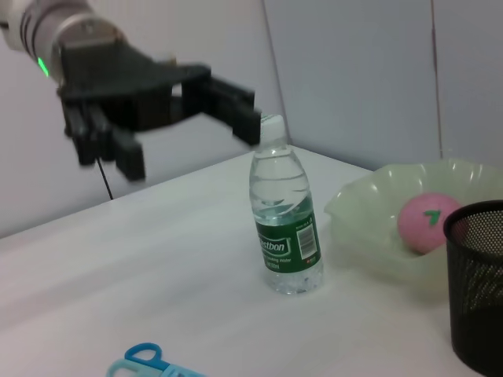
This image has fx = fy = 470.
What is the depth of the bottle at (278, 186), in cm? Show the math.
True size ≈ 17.8 cm
Opposite edges: (264, 117), (300, 292)
Size in pixels = √((300 - 264)² + (292 - 117)²) = 179 px
Distance = focal length · true size / size in pixels = 470 · 17.8 / 179 = 46.7 cm
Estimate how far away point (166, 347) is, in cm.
44.8
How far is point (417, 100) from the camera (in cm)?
62.4
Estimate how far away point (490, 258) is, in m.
0.301
